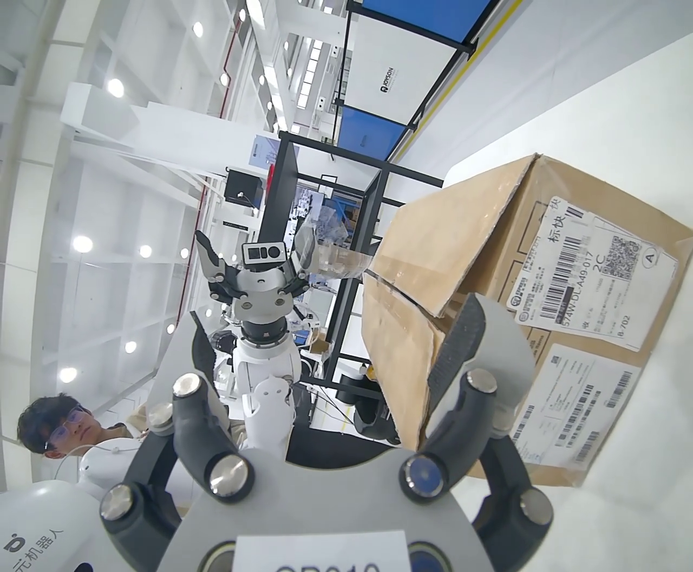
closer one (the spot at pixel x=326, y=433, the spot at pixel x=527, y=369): the spot at pixel x=527, y=369
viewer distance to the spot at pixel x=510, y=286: 0.177 m
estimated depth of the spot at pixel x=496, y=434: 0.078 m
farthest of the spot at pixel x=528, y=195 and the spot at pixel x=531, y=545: the spot at pixel x=528, y=195
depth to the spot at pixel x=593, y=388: 0.201 m
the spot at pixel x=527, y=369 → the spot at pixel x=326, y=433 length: 0.964 m
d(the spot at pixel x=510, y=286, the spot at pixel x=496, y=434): 0.128 m
